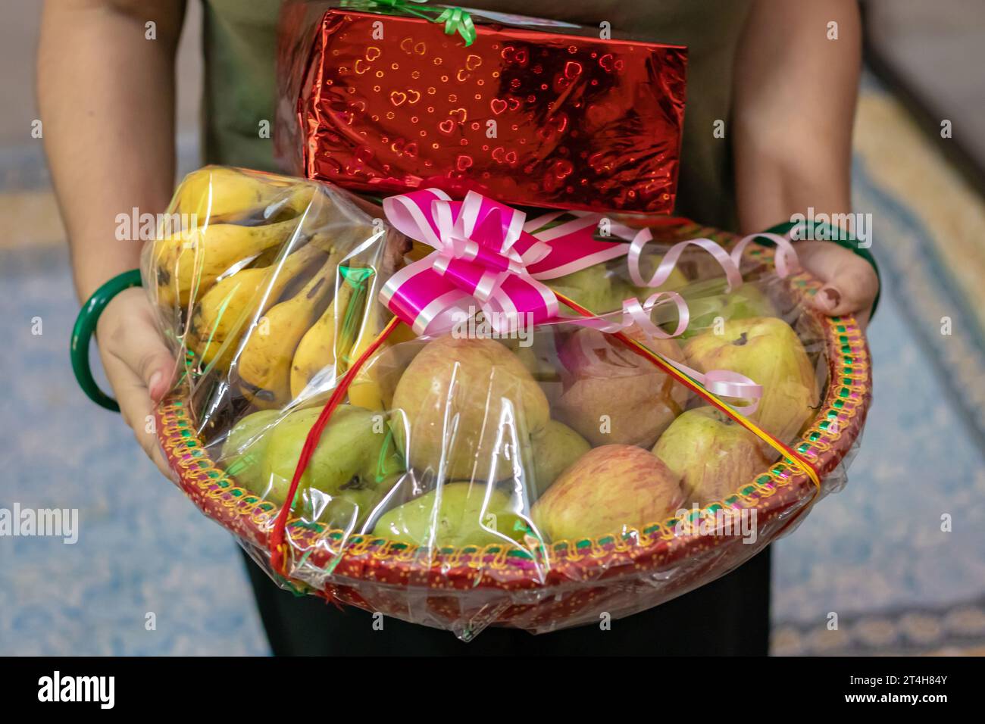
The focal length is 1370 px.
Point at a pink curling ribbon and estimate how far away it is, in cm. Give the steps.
Position in the image: (531, 256)
Edge pixels: (389, 221), (785, 274)
Size in pixels = sqrt((785 - 389)^2 + (274 - 221)^2) = 400 px
True size: about 23.0 cm
Depth = focal length * true size / size in pixels = 1370 * 23.0 / 400 = 78.8 cm
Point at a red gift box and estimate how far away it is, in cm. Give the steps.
Position in the image: (485, 112)
Edge pixels: (284, 92), (680, 130)
Size in pixels = sqrt((680 - 284)^2 + (130 - 92)^2) = 398 px
True size: about 23.5 cm
Depth = focal length * true size / size in pixels = 1370 * 23.5 / 398 = 80.9 cm
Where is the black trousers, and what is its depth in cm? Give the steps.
Position in the image: (639, 635)
Edge pixels: (268, 631), (768, 622)
Size in pixels = sqrt((768 - 268)^2 + (631 - 622)^2) = 500 px
True size: about 33.6 cm
Depth = focal length * true size / size in pixels = 1370 * 33.6 / 500 = 92.1 cm
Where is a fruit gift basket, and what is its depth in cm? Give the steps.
Position in the image: (492, 398)
Edge pixels: (176, 359), (856, 438)
Size in pixels = sqrt((856 - 176)^2 + (438 - 359)^2) = 685 px
True size: about 38.5 cm
Depth = focal length * true size / size in pixels = 1370 * 38.5 / 685 = 77.0 cm
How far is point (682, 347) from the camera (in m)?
0.823
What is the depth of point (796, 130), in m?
0.988
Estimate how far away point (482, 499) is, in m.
0.731
